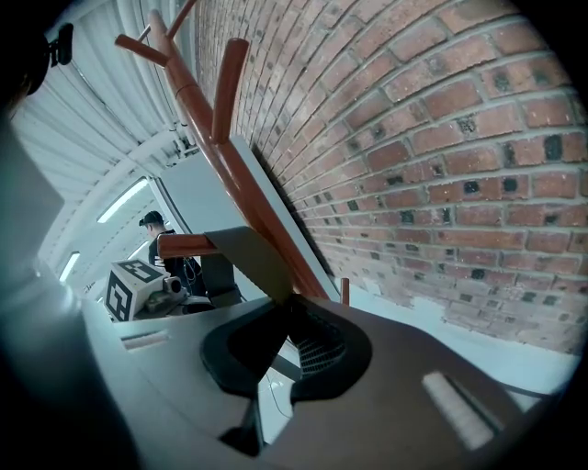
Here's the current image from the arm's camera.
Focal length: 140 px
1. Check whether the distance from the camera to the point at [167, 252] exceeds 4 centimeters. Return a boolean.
true
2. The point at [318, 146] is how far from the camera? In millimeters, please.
Around 423 millimeters.
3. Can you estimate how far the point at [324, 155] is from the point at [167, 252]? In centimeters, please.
They're about 47.8 centimeters apart.
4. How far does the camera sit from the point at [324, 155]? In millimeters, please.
It's 427 millimeters away.
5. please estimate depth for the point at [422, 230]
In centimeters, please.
About 29.9 centimeters from the camera.
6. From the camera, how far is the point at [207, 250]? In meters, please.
It's roughly 0.106 meters from the lens.
